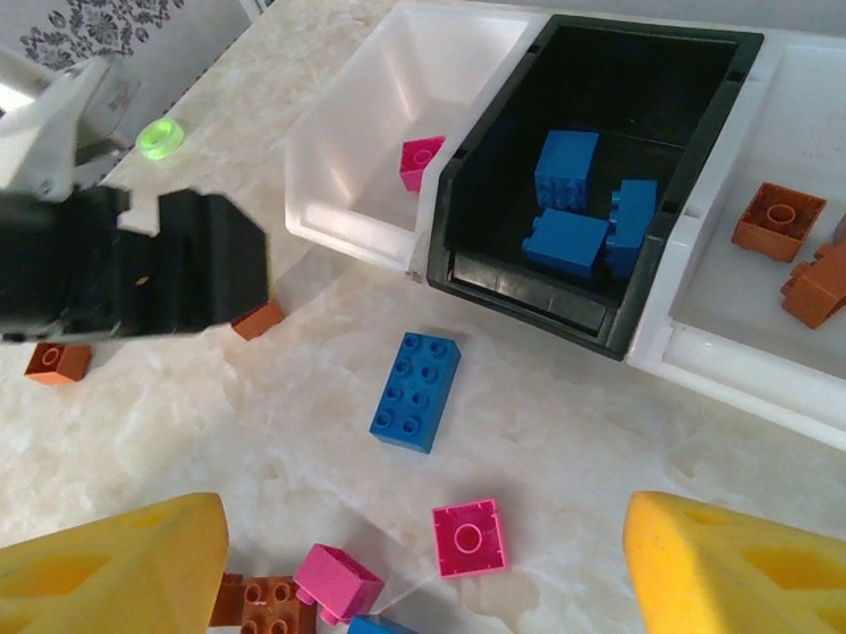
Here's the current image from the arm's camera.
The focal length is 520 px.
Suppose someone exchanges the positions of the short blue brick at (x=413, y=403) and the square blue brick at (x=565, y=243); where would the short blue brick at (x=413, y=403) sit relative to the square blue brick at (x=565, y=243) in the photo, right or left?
right
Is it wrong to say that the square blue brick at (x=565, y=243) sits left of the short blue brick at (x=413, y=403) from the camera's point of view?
yes
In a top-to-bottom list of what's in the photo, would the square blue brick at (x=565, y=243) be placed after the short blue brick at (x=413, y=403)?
no
